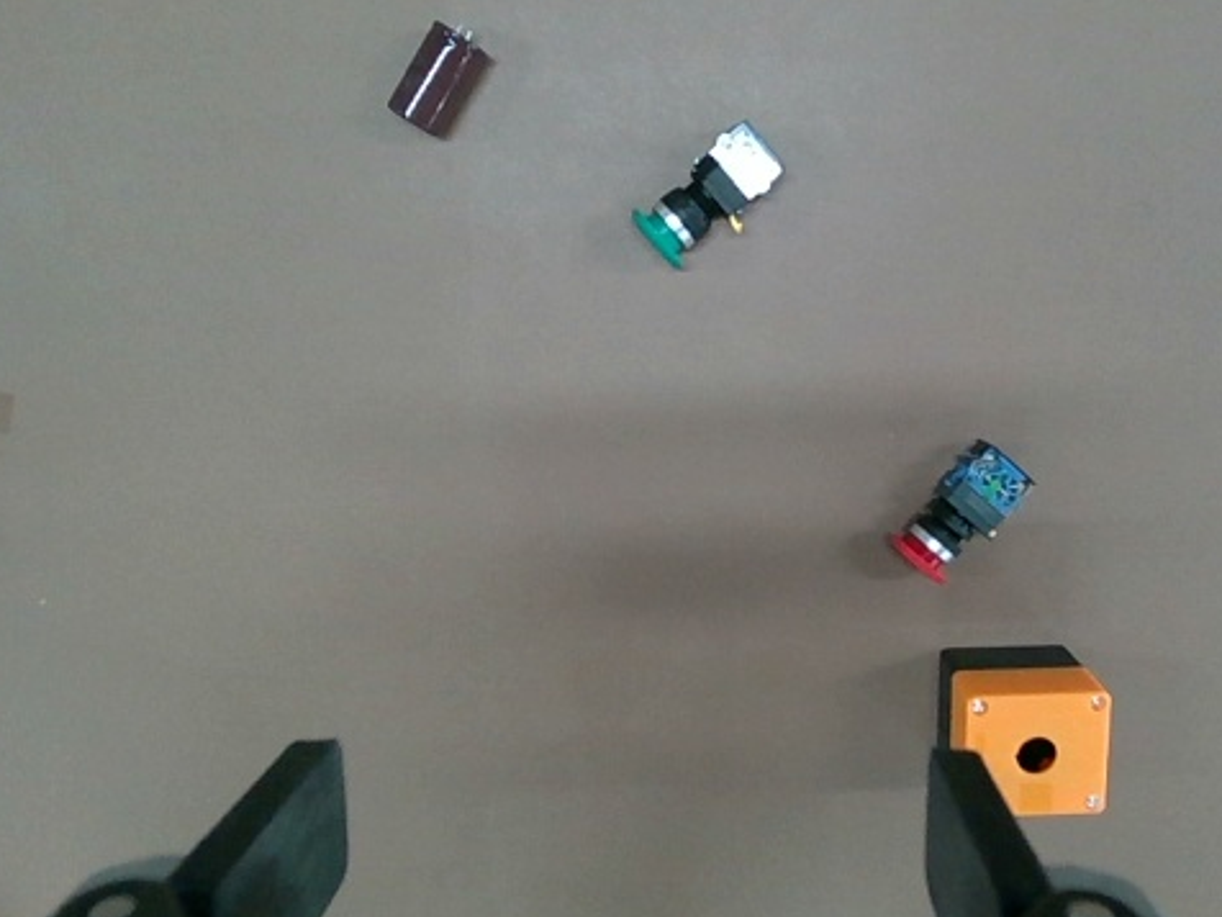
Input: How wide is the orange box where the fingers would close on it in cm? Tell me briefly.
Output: Around 8.9 centimeters, I'd say.
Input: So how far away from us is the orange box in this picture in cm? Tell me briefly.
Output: 52.4 centimeters or so.
